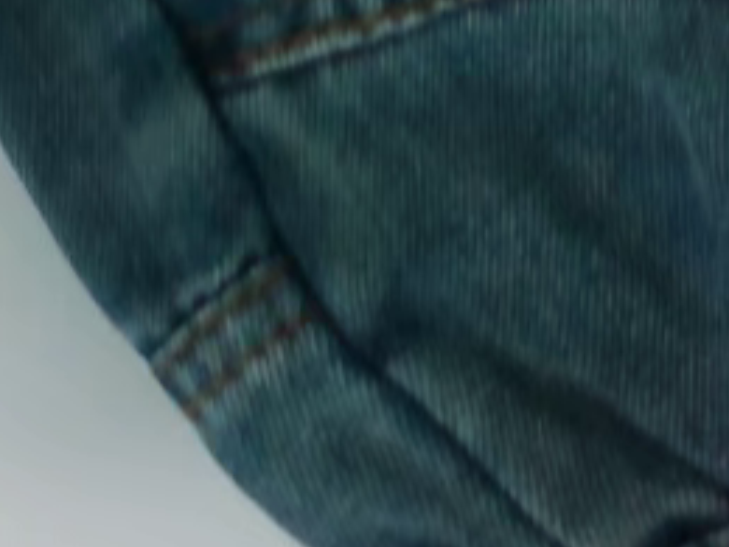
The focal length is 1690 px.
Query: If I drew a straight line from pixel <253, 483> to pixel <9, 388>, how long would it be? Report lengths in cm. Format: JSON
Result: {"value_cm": 3.8}
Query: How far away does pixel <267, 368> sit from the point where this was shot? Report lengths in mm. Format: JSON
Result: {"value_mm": 216}
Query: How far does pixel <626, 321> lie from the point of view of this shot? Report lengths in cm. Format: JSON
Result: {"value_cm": 20.7}
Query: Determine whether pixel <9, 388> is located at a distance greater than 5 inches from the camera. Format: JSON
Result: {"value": true}
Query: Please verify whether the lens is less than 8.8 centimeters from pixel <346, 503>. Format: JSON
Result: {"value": false}
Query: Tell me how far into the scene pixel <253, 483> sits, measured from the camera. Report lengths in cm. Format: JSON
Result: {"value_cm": 22.0}
